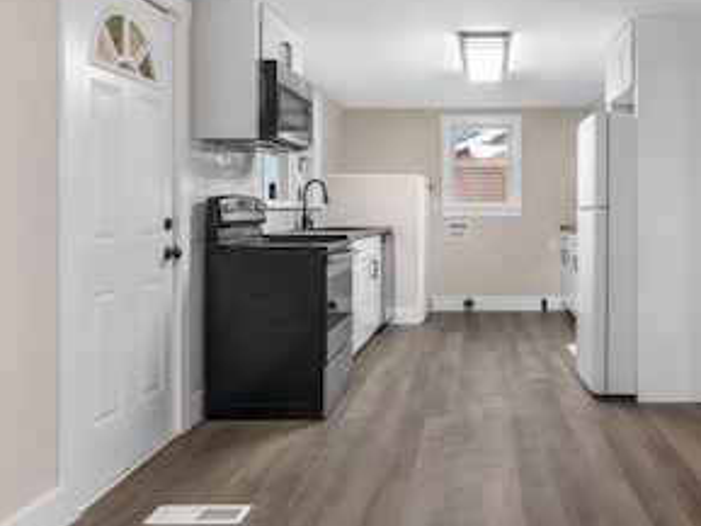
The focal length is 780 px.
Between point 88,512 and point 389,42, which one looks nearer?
point 88,512

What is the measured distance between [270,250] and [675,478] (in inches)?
90.1

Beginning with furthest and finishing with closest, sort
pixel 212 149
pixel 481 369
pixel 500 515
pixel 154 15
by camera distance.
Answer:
pixel 481 369, pixel 212 149, pixel 154 15, pixel 500 515

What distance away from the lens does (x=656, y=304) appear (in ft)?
14.0

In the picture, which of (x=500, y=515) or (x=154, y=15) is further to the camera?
(x=154, y=15)

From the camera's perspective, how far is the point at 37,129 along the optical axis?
278 centimetres

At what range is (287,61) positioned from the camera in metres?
4.72

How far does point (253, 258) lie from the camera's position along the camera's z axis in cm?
427

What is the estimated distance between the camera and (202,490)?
3.29m

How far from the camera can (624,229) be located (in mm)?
4308

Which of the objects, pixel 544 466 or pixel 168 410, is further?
pixel 168 410

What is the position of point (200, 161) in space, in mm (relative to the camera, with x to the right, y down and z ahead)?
(-768, -548, 4303)

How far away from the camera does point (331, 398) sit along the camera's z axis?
173 inches

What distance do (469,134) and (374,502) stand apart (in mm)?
6066

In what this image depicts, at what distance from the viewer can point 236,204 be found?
4.57 meters

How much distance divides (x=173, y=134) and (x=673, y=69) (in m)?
2.70

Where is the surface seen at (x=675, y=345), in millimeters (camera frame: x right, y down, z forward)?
(1853, 474, 4270)

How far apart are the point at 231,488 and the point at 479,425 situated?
133 centimetres

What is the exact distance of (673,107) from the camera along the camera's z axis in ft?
13.7

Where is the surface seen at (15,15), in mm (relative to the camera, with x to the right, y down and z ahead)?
(-1042, -794, 2656)

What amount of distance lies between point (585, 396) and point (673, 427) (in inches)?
30.1

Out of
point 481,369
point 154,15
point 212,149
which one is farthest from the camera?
point 481,369

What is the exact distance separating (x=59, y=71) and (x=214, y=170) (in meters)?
1.64
